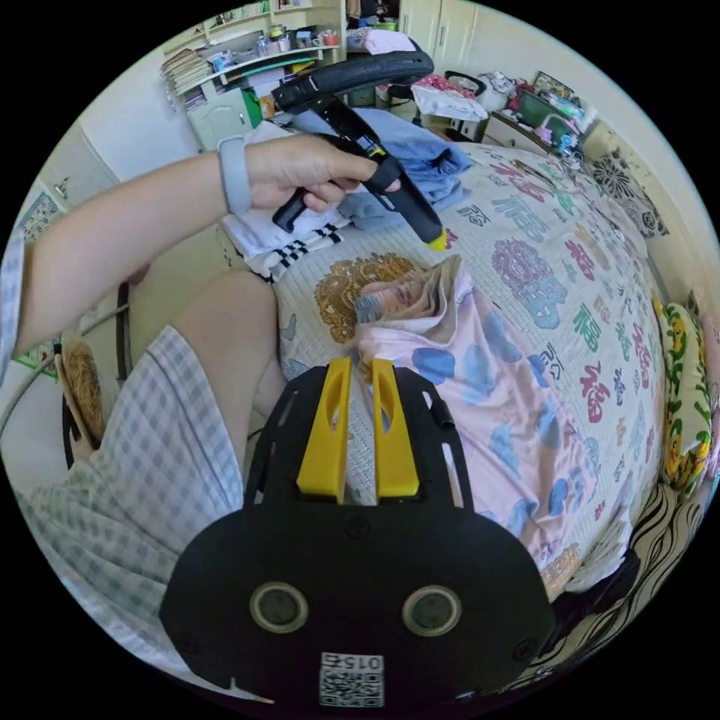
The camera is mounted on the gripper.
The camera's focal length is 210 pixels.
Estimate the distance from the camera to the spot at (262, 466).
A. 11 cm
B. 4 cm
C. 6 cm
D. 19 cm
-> C. 6 cm
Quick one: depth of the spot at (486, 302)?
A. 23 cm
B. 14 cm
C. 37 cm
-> A. 23 cm
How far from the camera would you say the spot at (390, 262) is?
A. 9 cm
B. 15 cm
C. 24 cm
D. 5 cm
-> C. 24 cm
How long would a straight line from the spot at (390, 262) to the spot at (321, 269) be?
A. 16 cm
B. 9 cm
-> B. 9 cm
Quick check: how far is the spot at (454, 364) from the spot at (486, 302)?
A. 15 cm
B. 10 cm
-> B. 10 cm
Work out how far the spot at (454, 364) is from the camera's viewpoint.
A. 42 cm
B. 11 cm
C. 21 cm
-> C. 21 cm
